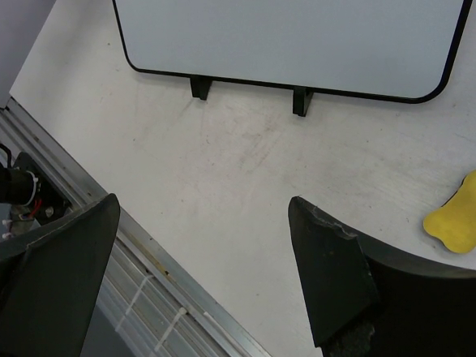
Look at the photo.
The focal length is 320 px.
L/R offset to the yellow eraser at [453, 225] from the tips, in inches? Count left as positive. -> -8.3
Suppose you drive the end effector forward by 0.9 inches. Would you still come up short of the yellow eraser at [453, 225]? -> Yes
